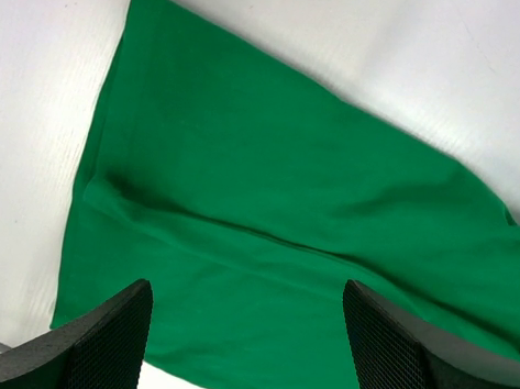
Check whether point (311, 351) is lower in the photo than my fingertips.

Yes.

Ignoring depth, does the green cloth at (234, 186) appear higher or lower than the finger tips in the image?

The green cloth at (234, 186) is higher in the image.

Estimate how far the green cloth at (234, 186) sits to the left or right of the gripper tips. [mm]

11 mm left, roughly.

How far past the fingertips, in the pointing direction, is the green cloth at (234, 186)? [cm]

The green cloth at (234, 186) is 14.8 cm ahead.

